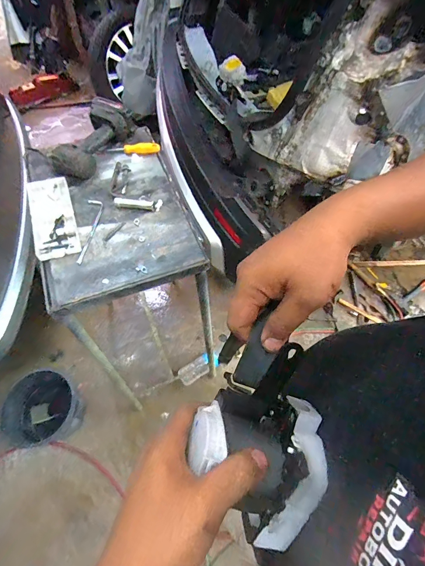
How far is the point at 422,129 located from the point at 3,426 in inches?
67.40

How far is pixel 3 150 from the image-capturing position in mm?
1316

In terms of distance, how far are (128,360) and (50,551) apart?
671 mm

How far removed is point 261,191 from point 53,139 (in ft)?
5.812

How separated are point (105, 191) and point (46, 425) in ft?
3.181

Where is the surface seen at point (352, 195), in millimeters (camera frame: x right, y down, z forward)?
(126, -79, 294)

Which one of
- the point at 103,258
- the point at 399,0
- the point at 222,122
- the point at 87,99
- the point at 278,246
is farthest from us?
the point at 87,99

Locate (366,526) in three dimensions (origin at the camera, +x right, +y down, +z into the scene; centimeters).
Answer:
(9.5, 14.9, 20.0)

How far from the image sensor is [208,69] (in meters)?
1.329

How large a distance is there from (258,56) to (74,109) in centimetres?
133.9

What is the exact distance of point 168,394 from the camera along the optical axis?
4.537 feet

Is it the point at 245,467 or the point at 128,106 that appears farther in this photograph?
the point at 128,106

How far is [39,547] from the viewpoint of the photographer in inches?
43.08

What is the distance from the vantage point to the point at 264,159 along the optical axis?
3.888 ft

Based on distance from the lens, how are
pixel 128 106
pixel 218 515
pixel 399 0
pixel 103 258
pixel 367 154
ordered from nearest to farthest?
1. pixel 218 515
2. pixel 103 258
3. pixel 399 0
4. pixel 367 154
5. pixel 128 106

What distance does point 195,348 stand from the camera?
4.873ft

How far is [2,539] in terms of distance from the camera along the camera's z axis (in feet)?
3.717

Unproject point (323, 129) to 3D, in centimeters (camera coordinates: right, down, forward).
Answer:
(33.0, -45.9, 97.1)

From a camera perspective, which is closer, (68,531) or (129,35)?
(68,531)

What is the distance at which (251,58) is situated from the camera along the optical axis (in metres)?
1.537

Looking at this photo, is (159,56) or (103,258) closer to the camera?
(103,258)

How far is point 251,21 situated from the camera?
1.344 meters

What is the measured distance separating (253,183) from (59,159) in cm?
73.9
